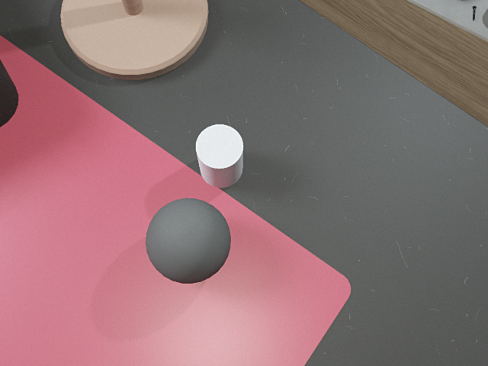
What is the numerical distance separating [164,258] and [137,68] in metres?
0.16

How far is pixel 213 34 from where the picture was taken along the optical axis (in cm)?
44.0

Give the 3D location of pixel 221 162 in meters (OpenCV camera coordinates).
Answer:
(-0.015, -0.014, 0.359)

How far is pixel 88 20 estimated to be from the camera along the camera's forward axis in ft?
1.40

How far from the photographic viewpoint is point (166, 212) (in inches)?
13.43

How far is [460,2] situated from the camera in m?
1.50

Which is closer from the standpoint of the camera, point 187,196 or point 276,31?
point 187,196

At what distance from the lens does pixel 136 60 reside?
0.42 m

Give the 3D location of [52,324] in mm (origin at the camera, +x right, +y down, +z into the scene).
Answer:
(-131, 97, 367)

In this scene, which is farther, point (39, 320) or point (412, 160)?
point (412, 160)

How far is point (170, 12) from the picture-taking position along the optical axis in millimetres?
430

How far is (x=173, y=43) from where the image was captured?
1.382 feet

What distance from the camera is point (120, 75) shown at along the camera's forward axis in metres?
0.42

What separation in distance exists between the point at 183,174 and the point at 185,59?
95 mm

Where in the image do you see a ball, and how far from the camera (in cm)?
(188, 240), 32.9 cm

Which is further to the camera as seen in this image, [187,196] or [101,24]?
[101,24]

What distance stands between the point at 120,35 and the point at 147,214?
0.15 meters

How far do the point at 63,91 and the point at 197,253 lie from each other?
7.32 inches
